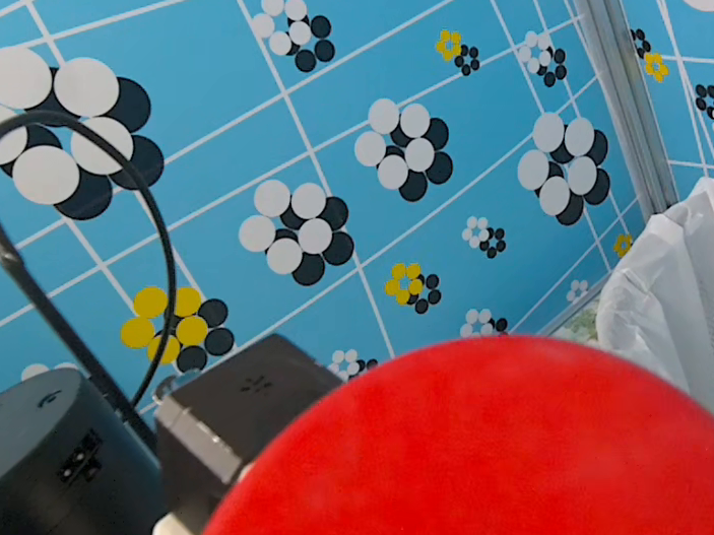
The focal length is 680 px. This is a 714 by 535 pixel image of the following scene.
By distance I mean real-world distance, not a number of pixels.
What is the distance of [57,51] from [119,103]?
0.190 ft

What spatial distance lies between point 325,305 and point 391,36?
0.27 metres

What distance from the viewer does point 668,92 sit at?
28.93 inches

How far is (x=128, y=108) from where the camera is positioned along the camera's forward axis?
2.079 feet

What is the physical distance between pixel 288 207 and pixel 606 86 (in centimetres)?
40.4

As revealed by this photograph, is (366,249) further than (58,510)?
Yes

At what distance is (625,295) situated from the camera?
1.088 feet

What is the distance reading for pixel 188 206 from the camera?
671 millimetres

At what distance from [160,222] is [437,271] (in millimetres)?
299

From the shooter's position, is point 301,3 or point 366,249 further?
point 366,249

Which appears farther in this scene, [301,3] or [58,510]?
[301,3]

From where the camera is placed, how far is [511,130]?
30.04 inches

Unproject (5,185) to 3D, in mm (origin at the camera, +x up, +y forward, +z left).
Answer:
(67, 620, 278)

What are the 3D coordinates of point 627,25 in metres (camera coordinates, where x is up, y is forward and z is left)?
(0.264, 0.735, -0.318)

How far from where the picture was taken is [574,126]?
79.2 cm

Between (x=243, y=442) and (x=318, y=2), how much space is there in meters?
0.60

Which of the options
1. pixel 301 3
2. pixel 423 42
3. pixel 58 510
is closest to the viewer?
pixel 58 510

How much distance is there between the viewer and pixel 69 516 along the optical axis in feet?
0.65

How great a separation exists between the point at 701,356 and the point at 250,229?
452mm

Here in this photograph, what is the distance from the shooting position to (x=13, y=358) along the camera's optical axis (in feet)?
2.16

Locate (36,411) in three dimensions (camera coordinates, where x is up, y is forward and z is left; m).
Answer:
(-0.036, 0.212, 0.085)

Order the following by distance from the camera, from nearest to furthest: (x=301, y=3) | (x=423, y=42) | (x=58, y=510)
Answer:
(x=58, y=510) < (x=301, y=3) < (x=423, y=42)

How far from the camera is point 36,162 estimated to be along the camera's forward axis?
623 millimetres
